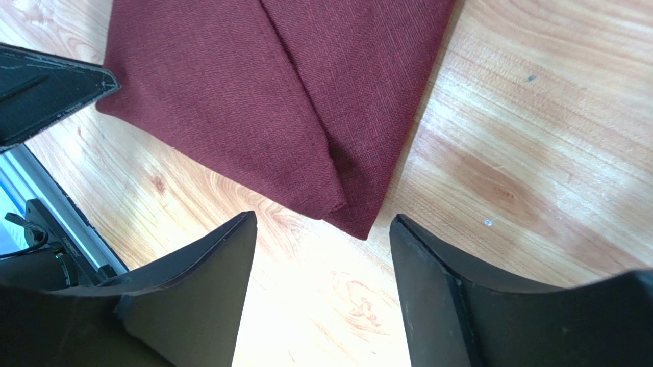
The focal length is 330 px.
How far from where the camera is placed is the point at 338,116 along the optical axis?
178mm

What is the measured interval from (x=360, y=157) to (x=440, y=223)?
52 mm

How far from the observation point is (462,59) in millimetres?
145

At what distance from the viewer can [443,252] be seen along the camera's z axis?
9.6 centimetres

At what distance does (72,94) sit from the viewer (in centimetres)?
20.3

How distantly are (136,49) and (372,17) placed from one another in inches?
7.04

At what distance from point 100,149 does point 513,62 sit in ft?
1.142

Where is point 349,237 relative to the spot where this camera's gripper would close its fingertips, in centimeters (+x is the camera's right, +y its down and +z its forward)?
(1.6, 1.5, 4.3)

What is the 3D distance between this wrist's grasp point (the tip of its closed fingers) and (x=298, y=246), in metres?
0.070

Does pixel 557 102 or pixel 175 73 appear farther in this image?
pixel 175 73

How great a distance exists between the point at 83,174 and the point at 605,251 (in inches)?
16.71

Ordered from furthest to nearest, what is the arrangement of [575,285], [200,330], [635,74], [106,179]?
[106,179]
[575,285]
[635,74]
[200,330]

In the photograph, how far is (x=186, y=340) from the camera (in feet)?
0.253

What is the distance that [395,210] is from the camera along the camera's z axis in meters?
0.174

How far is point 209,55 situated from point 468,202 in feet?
0.584

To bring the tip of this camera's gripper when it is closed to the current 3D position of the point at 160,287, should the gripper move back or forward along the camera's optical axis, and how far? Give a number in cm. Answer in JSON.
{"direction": "back", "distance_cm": 8.2}

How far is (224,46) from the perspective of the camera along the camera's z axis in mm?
206

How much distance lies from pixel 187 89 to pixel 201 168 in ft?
0.193

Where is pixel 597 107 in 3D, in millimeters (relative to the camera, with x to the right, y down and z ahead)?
(106, -29, 125)

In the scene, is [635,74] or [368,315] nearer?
[635,74]

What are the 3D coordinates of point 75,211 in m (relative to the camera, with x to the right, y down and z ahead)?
(-0.283, 0.033, 0.373)

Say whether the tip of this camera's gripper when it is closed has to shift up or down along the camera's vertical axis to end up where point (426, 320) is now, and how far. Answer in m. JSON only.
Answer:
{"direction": "down", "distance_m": 0.023}

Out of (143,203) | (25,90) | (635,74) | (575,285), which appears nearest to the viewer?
(635,74)

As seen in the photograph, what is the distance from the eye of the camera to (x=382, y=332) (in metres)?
0.192

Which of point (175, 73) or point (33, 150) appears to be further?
point (33, 150)

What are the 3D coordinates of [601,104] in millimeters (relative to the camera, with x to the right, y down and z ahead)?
(107, -30, 124)

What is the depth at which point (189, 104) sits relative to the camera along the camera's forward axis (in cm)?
22.3
